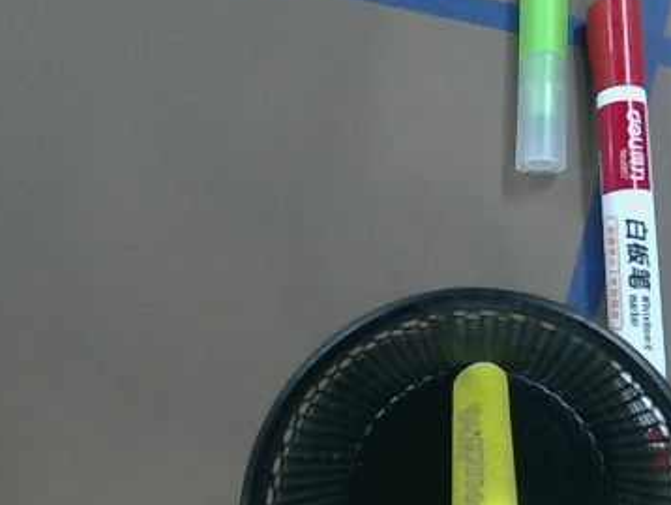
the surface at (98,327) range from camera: 283 mm.
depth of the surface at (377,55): 290 mm.
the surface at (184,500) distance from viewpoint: 266 mm.
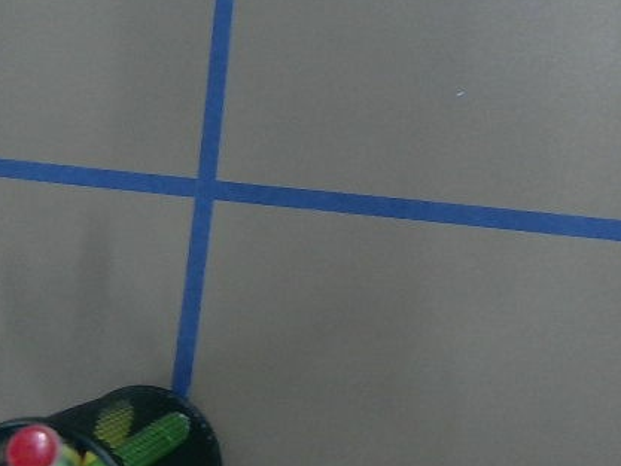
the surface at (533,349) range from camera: 327 mm.
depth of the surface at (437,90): 341 mm.
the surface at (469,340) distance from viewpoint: 332 mm.
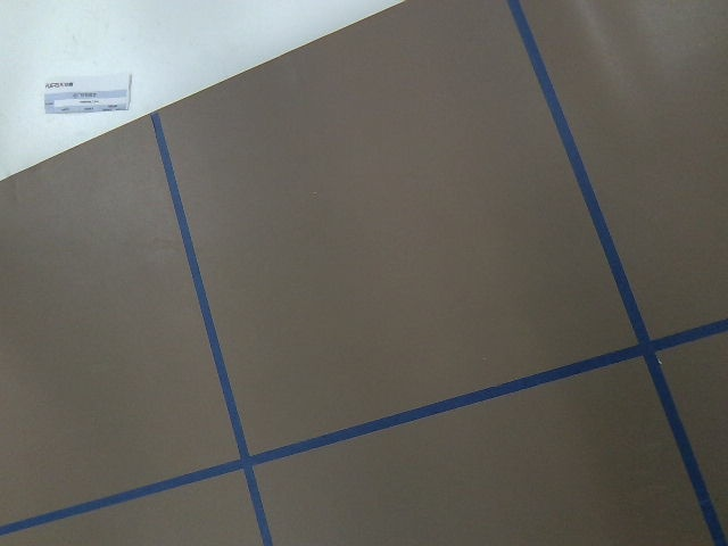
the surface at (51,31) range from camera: 778 mm.
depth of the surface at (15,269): 635 mm.
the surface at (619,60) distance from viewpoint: 495 mm.
